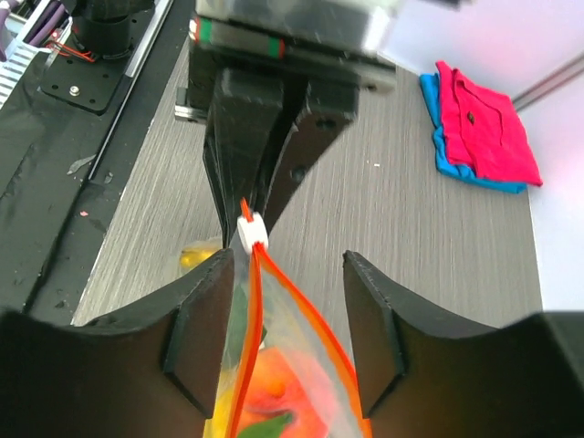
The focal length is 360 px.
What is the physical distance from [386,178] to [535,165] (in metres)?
0.333

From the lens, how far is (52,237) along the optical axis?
362 mm

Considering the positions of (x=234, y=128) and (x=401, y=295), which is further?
(x=234, y=128)

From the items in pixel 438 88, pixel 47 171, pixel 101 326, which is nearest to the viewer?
pixel 101 326

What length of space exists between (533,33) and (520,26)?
3.1cm

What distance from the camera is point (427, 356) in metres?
0.055

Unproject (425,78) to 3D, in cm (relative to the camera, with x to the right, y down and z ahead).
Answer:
(25.0, -26.4, 67.2)

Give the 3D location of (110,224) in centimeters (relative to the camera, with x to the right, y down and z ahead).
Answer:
(-20.0, 0.6, 38.9)

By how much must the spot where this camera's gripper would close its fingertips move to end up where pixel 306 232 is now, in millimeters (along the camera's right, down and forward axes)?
(20, 0, 333)

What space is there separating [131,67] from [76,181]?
17.4cm

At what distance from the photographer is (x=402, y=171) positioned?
0.594 meters

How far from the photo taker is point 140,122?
0.444 metres

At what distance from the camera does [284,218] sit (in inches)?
18.76

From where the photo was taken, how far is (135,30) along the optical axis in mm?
472

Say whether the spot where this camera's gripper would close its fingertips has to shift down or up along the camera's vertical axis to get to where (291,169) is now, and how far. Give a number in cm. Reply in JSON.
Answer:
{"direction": "up", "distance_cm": 4.0}

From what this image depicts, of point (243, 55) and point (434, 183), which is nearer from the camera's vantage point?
point (243, 55)

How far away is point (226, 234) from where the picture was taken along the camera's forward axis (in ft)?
0.629

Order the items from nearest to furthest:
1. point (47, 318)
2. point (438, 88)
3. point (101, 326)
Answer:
point (101, 326)
point (47, 318)
point (438, 88)

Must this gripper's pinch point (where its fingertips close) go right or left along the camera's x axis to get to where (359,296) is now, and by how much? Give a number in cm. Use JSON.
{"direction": "right", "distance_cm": 2.3}

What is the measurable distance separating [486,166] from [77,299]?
25.45 inches

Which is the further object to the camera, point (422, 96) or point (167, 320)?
point (422, 96)

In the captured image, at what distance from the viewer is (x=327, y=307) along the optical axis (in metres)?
0.459

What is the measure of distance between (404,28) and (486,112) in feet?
0.732

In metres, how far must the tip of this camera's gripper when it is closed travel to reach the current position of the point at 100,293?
0.294

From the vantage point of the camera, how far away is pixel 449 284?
1.821 feet

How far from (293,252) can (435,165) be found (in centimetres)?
33.2

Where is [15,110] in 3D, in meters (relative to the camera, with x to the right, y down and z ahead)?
(-0.300, -0.117, 0.383)
